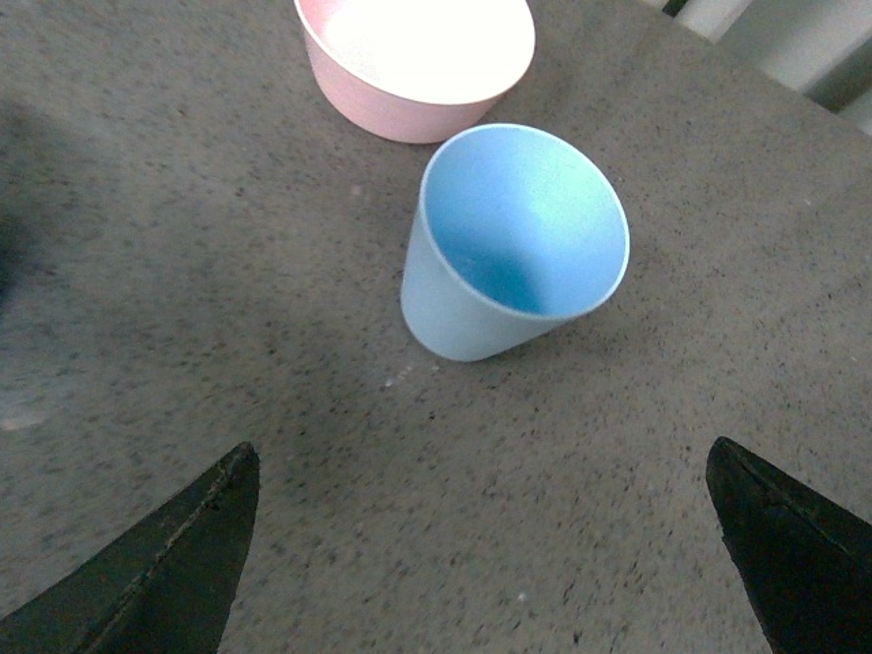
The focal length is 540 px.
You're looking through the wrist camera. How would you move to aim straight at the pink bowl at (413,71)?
Left by 22 mm, up by 45 mm.
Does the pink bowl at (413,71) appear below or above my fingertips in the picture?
Above.
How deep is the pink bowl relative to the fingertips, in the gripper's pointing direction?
261 mm.
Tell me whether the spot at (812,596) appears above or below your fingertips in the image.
Below.
